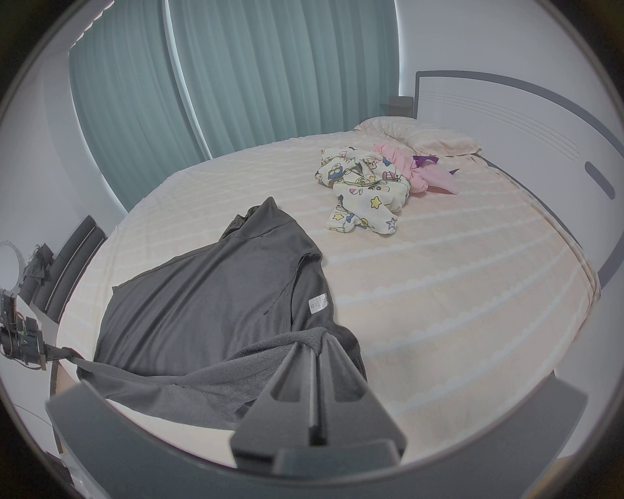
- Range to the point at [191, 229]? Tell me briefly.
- Looks like 17.1 inches.
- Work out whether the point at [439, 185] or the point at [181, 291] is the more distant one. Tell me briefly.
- The point at [439, 185] lies farther out.
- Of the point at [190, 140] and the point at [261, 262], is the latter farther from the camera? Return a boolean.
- False
